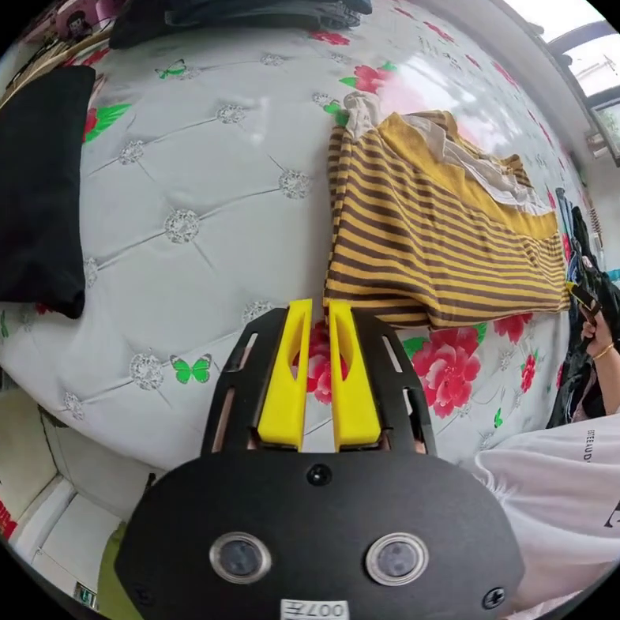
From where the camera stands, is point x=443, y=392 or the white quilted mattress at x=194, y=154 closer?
I'd say the white quilted mattress at x=194, y=154.
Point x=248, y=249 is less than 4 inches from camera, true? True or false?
false
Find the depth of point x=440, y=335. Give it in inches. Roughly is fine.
Maybe 9 inches.
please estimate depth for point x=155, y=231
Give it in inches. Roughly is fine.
Its depth is about 6 inches.
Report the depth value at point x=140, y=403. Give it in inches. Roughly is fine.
Roughly 6 inches from the viewpoint.
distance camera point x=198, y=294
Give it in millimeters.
Around 166 millimeters.
